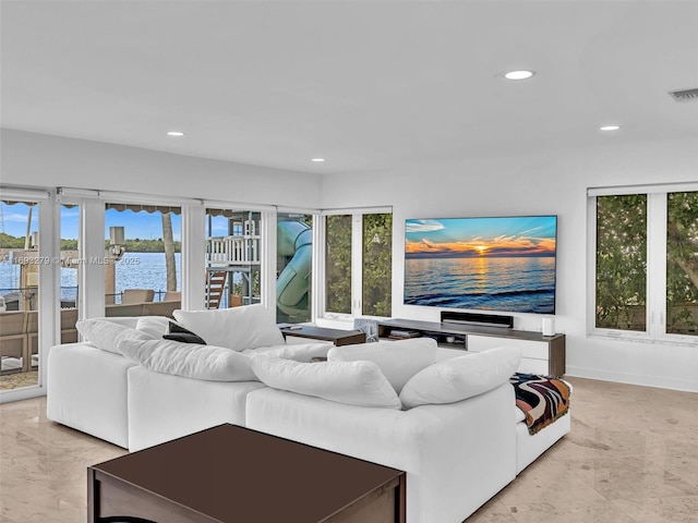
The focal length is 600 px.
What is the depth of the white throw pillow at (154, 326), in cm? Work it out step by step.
Edge pixels: (135, 326), (168, 329)
Real size ≈ 24.3 cm
Size in the image = √((168 - 135)² + (329 - 326)²) = 33 px
Depth = focal length · real size / size in the image = 600 · 24.3 / 33 = 441.8 cm
